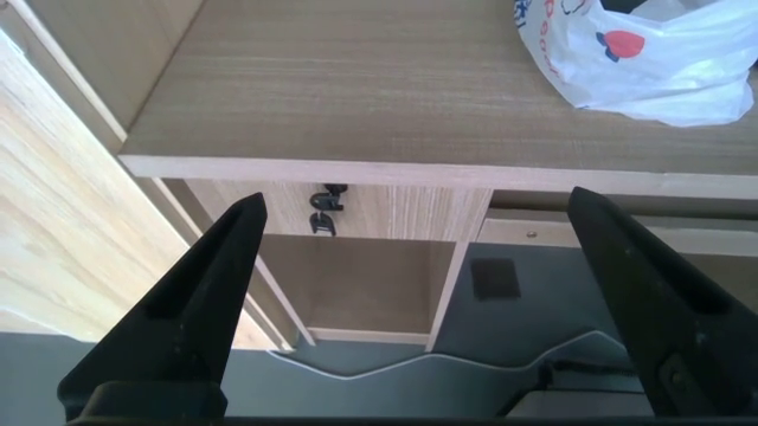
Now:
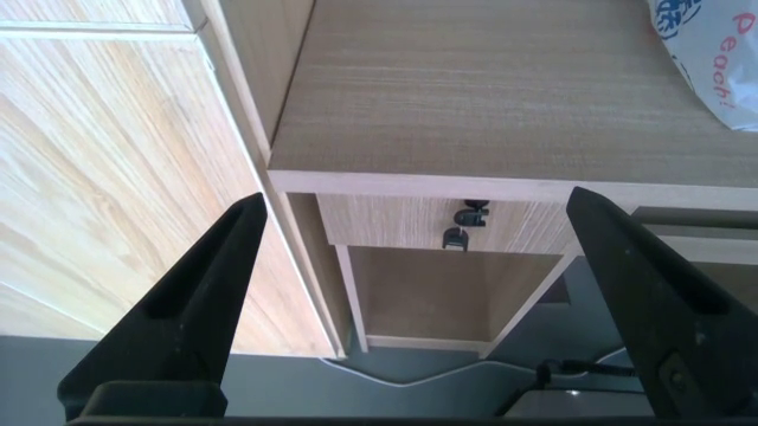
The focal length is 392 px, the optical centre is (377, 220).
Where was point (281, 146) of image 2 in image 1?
[137, 132]
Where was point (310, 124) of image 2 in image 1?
[170, 112]
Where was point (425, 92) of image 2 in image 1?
[287, 81]
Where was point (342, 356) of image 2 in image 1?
[289, 349]
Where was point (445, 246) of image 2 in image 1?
[316, 231]
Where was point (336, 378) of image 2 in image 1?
[283, 370]
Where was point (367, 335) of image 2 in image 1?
[309, 327]
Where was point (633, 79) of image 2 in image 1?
[492, 67]
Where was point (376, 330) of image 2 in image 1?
[318, 323]
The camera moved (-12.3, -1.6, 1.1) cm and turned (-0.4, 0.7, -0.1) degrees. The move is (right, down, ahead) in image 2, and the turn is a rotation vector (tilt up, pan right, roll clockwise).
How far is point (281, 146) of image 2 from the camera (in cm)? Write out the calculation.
Match in image 1: (137, 132)
Lens distortion: small
Corrected for the turn = (137, 132) rotated by (0.4, -0.7, 0.1) degrees = (130, 128)
Disparity in x = 130 − 281 = -151 px
Pixels from centre = 130 − 377 = -247 px
Depth = (focal length × move right − pixels from centre × move ahead) / disparity = (392 × (-12.3) − (-247) × 1.1) / (-151) = (-4821.6 − (-271.7)) / (-151) = -4549.9 / (-151) = 30.1 cm
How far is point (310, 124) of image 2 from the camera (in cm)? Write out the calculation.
Match in image 1: (170, 112)
Lens distortion: small
Corrected for the turn = (170, 112) rotated by (0.4, -0.7, 0.1) degrees = (164, 108)
Disparity in x = 164 − 310 = -146 px
Pixels from centre = 164 − 377 = -213 px
Depth = (focal length × move right − pixels from centre × move ahead) / disparity = (392 × (-12.3) − (-213) × 1.1) / (-146) = (-4821.6 − (-234.3)) / (-146) = -4587.3 / (-146) = 31.4 cm
